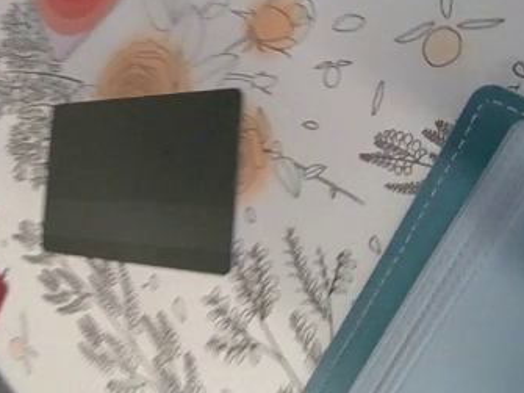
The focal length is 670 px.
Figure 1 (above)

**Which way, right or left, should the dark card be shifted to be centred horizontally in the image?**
right

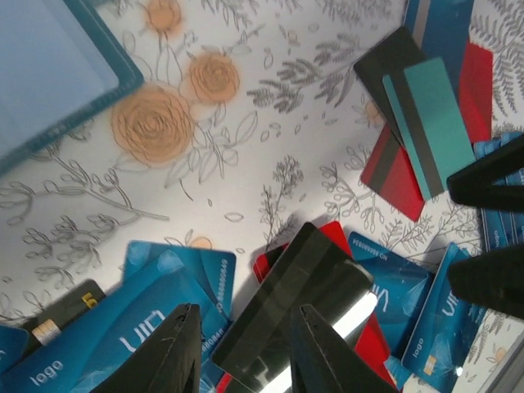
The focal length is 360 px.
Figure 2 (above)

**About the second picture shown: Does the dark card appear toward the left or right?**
left

